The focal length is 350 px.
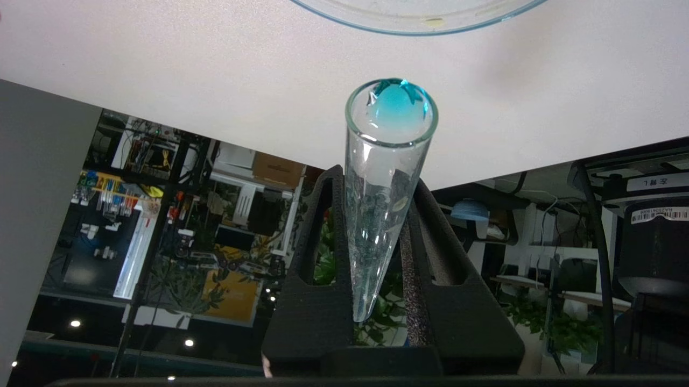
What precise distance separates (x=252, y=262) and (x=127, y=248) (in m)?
1.15

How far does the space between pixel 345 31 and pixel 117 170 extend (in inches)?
82.34

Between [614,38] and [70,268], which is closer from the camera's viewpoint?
[614,38]

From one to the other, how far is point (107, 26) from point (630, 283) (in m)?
0.42

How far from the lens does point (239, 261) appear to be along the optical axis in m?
2.85

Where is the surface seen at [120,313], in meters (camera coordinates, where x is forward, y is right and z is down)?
(2.991, -1.920, 1.064)

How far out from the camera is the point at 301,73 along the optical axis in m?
0.23

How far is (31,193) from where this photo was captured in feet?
2.04

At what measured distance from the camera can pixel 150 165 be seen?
8.648 feet

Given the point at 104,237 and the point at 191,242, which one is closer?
the point at 191,242

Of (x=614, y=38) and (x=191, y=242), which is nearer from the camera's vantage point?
(x=614, y=38)

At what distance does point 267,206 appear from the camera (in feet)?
9.73

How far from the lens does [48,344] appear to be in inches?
111.49

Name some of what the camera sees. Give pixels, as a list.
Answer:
- blue test tube [385,199]

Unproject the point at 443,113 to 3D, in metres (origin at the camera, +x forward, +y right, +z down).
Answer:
(0.235, 0.070, -0.053)

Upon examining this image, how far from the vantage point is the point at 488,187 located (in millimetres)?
2260

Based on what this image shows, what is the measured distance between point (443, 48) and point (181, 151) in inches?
53.93

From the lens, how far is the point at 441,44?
167 mm
